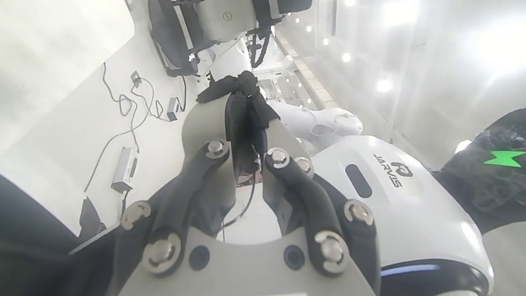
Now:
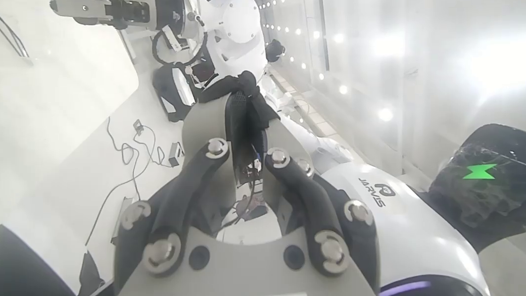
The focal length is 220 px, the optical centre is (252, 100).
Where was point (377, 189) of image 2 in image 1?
[394, 168]
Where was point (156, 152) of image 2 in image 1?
[154, 106]
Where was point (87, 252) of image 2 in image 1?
[87, 198]
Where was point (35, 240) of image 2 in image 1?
[31, 186]
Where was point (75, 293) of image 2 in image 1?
[76, 235]
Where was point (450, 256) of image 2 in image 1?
[458, 240]
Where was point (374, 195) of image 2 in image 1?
[390, 174]
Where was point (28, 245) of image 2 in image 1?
[23, 192]
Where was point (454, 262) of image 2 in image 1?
[461, 246]
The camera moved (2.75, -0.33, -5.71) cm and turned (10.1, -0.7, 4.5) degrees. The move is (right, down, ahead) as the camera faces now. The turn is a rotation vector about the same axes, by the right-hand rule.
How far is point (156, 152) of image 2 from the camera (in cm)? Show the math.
Match in image 1: (154, 106)
Lens distortion: small
Corrected for the turn = (154, 106) rotated by (-10.1, 0.7, -4.5) degrees = (157, 153)
Shift in x = 157 - 156 = 1 px, too small to triangulate
Depth ≈ 211.3 cm
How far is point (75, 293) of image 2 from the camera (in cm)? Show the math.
Match in image 1: (76, 235)
Lens distortion: small
Corrected for the turn = (76, 235) rotated by (-10.1, 0.7, -4.5) degrees = (69, 310)
Shift in y = 310 - 293 = 17 px
Pixels from centre = 310 - 100 = 210 px
Depth = (focal length · move down - pixels from centre · move ahead) / shift = (220 · (-0.33) - 210 · (-5.71)) / 17 = (-72.6 - (-1199.1)) / 17 = 1126.5 / 17 = 66.3 cm
